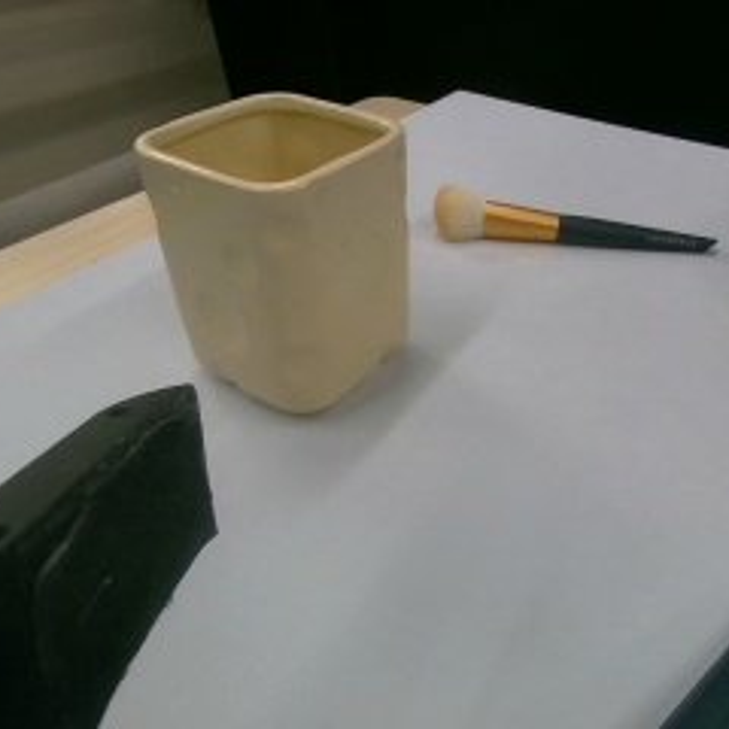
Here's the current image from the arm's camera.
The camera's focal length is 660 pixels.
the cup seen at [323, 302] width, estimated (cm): 9.8
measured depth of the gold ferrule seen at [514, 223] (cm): 40.3
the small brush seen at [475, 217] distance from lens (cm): 40.1
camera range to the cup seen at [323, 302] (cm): 24.9
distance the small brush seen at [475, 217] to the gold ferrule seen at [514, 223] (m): 0.024
